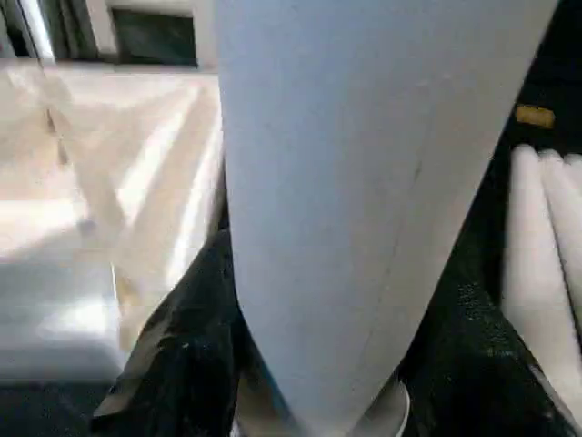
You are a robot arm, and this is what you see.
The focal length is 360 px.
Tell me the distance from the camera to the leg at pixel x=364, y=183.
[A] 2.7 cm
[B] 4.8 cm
[B] 4.8 cm
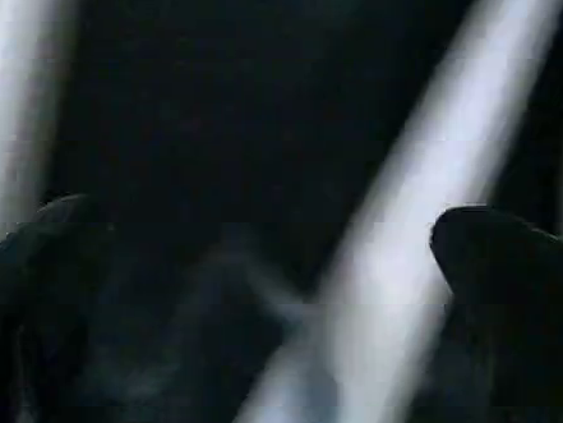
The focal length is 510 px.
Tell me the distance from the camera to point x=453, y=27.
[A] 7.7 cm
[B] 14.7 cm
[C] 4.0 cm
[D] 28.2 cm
[D] 28.2 cm
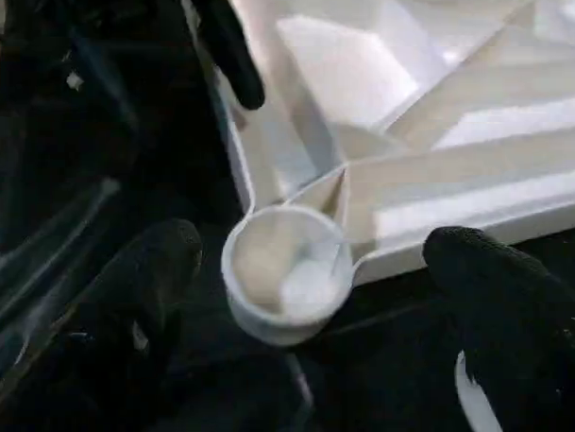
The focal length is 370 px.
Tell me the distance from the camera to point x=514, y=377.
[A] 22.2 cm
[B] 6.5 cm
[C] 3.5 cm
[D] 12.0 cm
[B] 6.5 cm
